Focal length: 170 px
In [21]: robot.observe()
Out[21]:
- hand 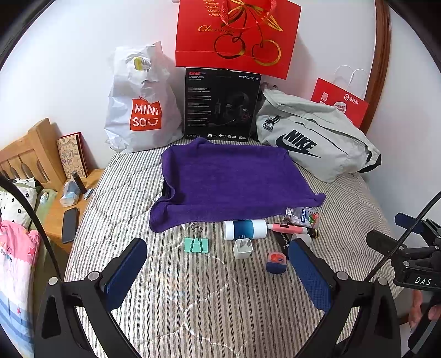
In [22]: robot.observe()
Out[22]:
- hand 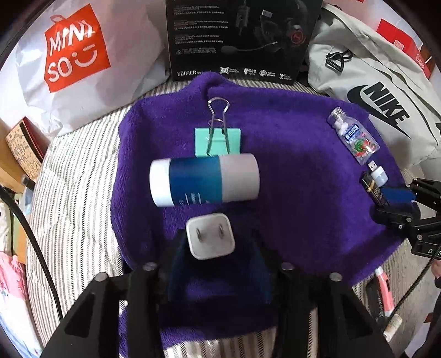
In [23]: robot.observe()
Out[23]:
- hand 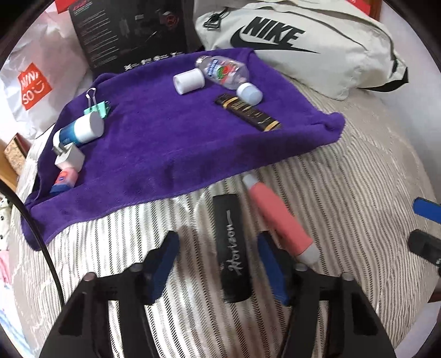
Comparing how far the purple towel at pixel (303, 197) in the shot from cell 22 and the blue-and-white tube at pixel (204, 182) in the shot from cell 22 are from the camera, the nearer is the blue-and-white tube.
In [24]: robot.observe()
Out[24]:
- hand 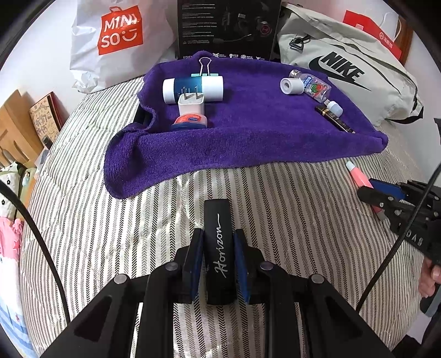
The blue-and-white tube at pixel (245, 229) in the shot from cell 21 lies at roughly twenty-eight centimetres from the camera.
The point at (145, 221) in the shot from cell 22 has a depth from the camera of eleven centimetres.
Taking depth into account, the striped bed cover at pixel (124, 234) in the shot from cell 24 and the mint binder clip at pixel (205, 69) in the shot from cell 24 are twenty-five centimetres apart.
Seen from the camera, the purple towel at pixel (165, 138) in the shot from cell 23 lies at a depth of sixteen centimetres.
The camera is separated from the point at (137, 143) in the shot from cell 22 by thirteen centimetres.
